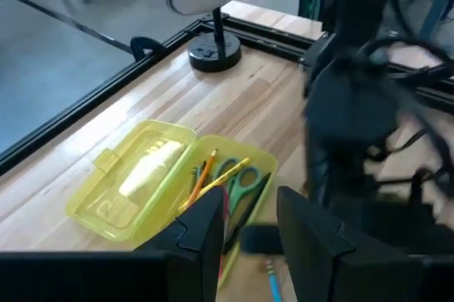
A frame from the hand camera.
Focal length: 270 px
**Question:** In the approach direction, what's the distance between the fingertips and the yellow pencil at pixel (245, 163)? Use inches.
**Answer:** 12.7 inches

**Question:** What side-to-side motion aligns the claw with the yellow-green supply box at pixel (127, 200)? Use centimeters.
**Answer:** 17.5 centimeters to the left

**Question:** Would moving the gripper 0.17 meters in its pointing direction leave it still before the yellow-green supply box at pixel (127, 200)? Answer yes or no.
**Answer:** Yes

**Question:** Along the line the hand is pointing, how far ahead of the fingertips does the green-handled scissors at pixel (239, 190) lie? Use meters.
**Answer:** 0.281 meters

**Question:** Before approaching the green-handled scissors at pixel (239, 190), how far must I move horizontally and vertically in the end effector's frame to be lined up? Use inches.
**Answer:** 0.2 inches to the right; 5.6 inches down

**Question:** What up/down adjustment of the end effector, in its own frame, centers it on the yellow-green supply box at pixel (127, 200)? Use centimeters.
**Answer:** 16.6 centimeters down

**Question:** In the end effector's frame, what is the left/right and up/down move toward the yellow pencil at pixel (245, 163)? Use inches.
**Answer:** 0.6 inches to the right; 4.5 inches down

